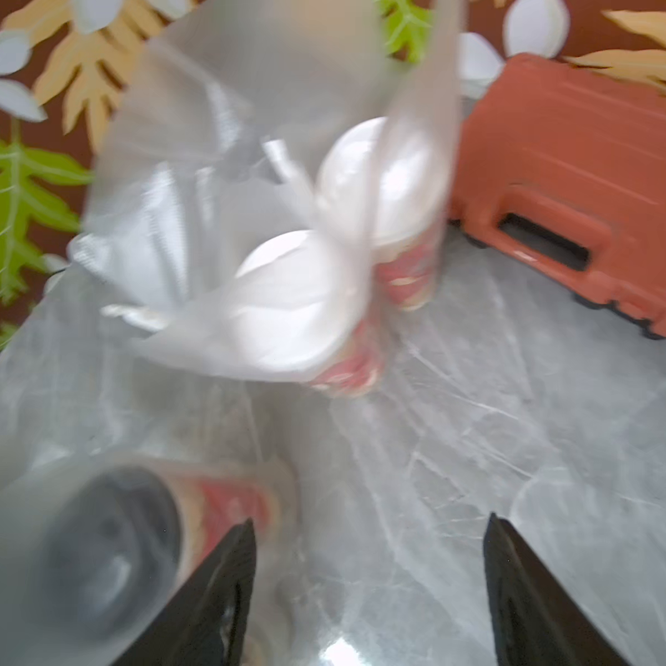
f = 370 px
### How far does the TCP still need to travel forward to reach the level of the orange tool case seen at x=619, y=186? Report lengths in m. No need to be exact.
~0.29 m.

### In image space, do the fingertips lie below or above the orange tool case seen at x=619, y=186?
Below.

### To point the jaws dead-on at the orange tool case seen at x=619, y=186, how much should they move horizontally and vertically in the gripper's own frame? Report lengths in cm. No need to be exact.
23 cm right / 5 cm up.

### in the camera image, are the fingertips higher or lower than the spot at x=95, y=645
Higher.

